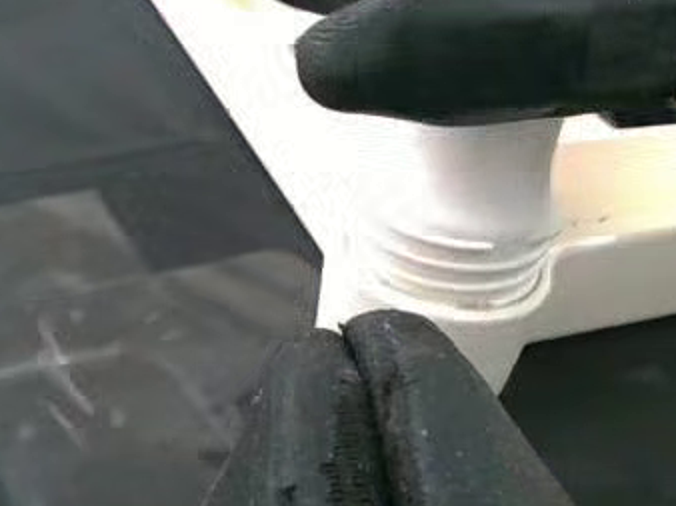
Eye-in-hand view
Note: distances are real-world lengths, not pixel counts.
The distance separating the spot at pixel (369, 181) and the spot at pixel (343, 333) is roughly 8.2 cm.
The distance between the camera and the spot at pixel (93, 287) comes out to 22.5 cm.
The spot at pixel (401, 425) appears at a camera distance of 7.0 cm.
